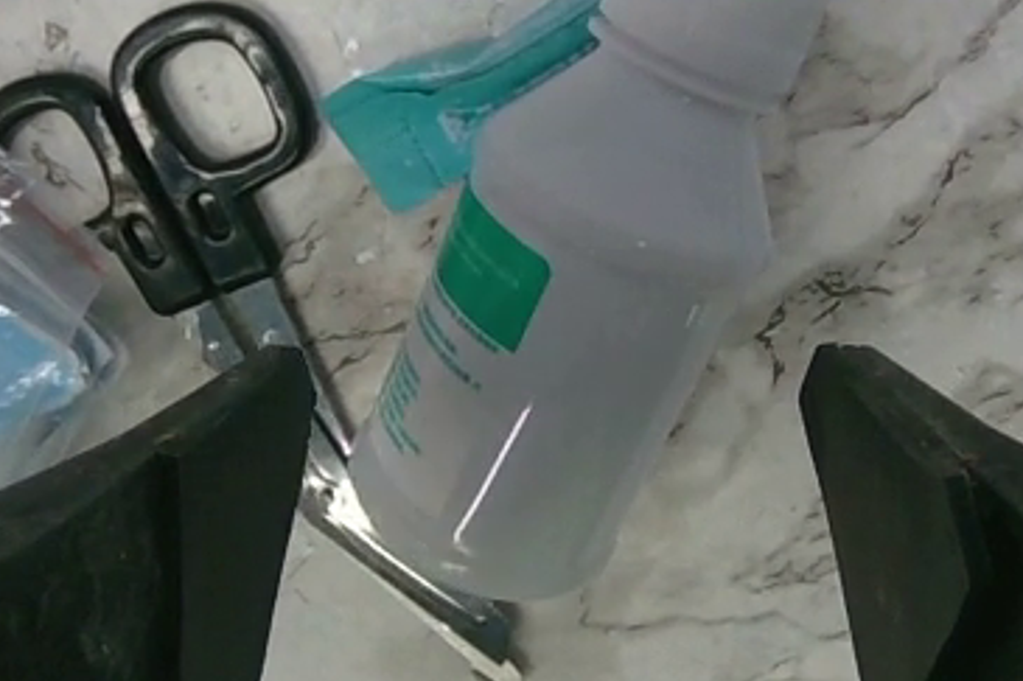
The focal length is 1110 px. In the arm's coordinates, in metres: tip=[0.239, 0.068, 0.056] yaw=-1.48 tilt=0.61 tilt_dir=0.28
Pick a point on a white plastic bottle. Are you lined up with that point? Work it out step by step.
White plastic bottle: pixel (578, 270)
Where the gripper would land if it went straight down: (560, 367)
Error right in the picture ≈ 0.002 m
Error up in the picture ≈ 0.015 m
Picture right, in the arm's axes = (cos(yaw), sin(yaw)) = (cos(-1.48), sin(-1.48)) = (0.091, -0.996)
Picture up, in the arm's axes = (-sin(yaw), cos(yaw)) = (0.996, 0.091)
Move = error right × picture right + error up × picture up = 0.002 × (0.091, -0.996) + 0.015 × (0.996, 0.091) = (0.015, -0.001) m
Target = tip + move = (0.239, 0.068) + (0.015, -0.001) = (0.254, 0.067) m
Distance to move = √(0.015² + (-0.001)²) = 0.015 m
Lined up (within 0.02 m)? 0.015 < 0.02, so yes
